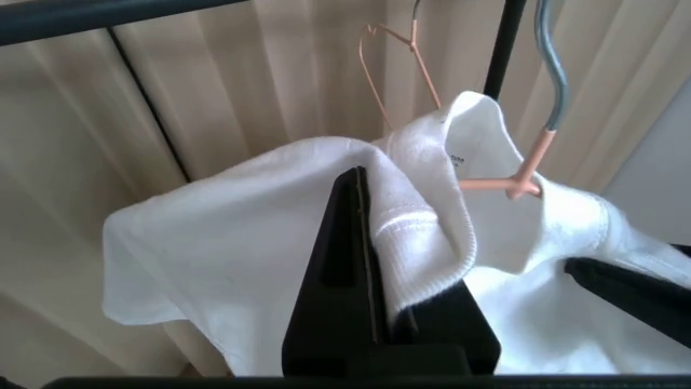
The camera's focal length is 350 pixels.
[INFO] the spot at 151,340 camera range: 1.014 m
[INFO] the spot at 536,102 to the spot at 652,226 straight line: 0.896 m
[INFO] measured depth of the spot at 531,52: 0.780 m
[INFO] d(the spot at 189,82, the spot at 167,23): 0.093 m
[INFO] depth reading for the spot at 167,23: 0.499 m
[INFO] the spot at 536,102 distance from lens: 0.899 m
